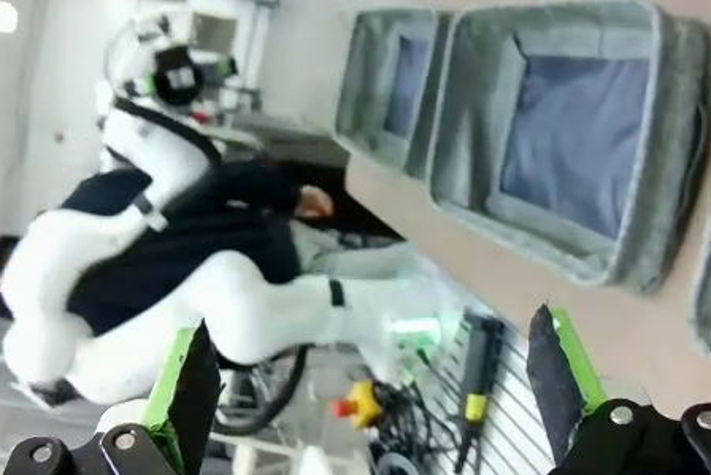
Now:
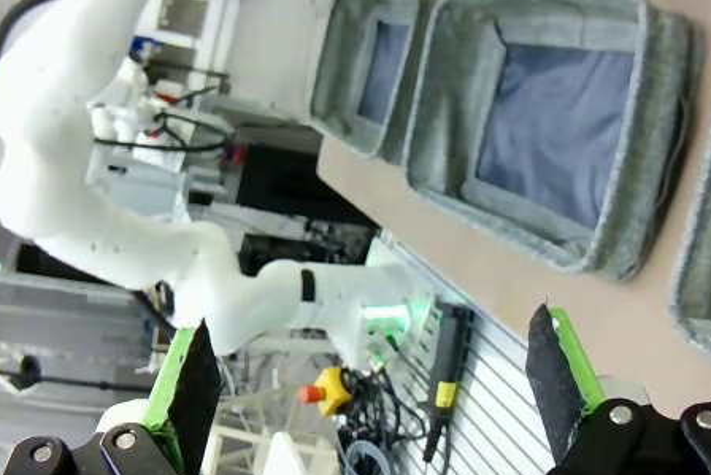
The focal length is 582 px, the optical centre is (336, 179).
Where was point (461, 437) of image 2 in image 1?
[491, 449]
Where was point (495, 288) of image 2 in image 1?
[521, 302]
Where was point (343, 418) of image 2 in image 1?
[375, 431]
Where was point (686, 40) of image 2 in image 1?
[702, 47]
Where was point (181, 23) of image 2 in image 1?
[212, 42]
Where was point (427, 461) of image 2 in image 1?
[458, 473]
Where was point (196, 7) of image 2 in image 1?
[225, 26]
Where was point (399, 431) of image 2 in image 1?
[430, 443]
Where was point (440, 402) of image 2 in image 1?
[470, 415]
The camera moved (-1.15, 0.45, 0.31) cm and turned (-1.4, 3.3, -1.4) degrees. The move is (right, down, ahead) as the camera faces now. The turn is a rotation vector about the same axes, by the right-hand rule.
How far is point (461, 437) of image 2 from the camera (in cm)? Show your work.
In image 1: (491, 449)
Lens distortion: too large to triangulate
Depth ≈ 80.4 cm
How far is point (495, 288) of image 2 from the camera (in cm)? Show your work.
In image 1: (521, 302)
Lens distortion: too large to triangulate
Depth ≈ 59.0 cm
